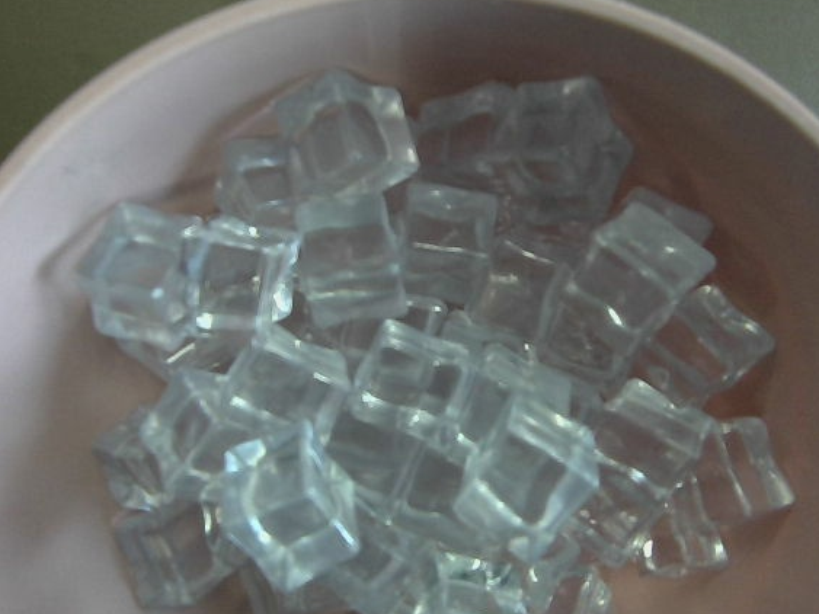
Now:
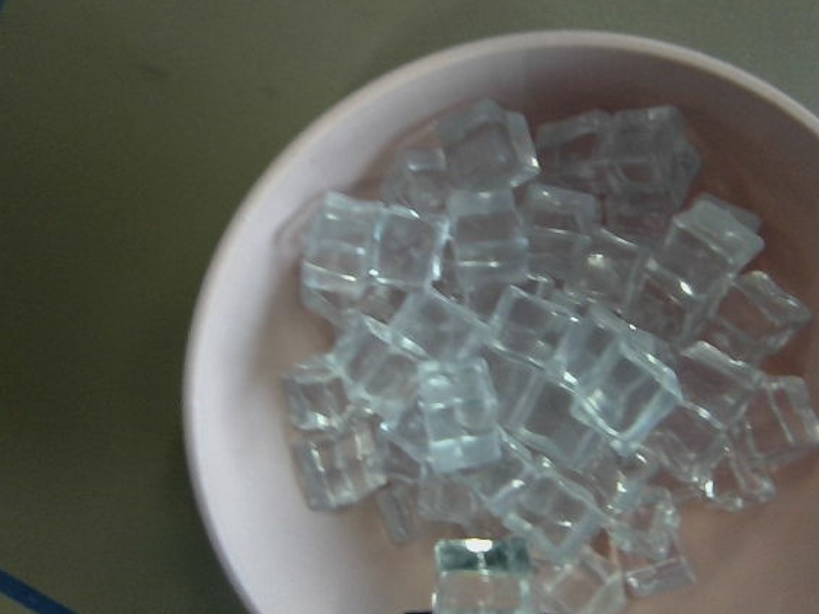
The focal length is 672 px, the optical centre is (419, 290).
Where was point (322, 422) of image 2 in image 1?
[148, 501]
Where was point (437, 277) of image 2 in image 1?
[284, 313]
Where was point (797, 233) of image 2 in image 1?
[758, 244]
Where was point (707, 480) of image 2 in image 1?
[646, 541]
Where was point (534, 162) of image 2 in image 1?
[411, 155]
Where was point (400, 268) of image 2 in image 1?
[236, 302]
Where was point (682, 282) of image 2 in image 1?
[611, 310]
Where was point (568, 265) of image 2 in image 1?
[465, 286]
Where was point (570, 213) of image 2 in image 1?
[466, 219]
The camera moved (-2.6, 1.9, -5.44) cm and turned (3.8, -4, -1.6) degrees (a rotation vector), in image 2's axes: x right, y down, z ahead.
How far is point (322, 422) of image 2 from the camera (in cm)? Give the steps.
Same point in image 1: (148, 501)
Lens distortion: small
Without the rotation = (148, 501) rotated by (-3.8, 4, 1.6) degrees = (189, 538)
Shift in x = 189 - 322 = -133 px
Pixels from centre = 189 - 419 = -230 px
Depth = (focal length * move right - pixels from centre * move ahead) / shift = (672 * (-2.6) - (-230) * (-5.44)) / (-133) = (-1747.2 - 1251.2) / (-133) = -2998.4 / (-133) = 22.5 cm
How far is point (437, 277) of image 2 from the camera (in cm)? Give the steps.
Same point in image 1: (284, 313)
Lens distortion: small
Without the rotation = (284, 313) rotated by (-3.8, 4, 1.6) degrees = (331, 354)
Shift in x = 331 - 437 = -106 px
Pixels from centre = 331 - 419 = -88 px
Depth = (focal length * move right - pixels from centre * move ahead) / shift = (672 * (-2.6) - (-88) * (-5.44)) / (-106) = (-1747.2 - 478.72) / (-106) = -2225.92 / (-106) = 21.0 cm
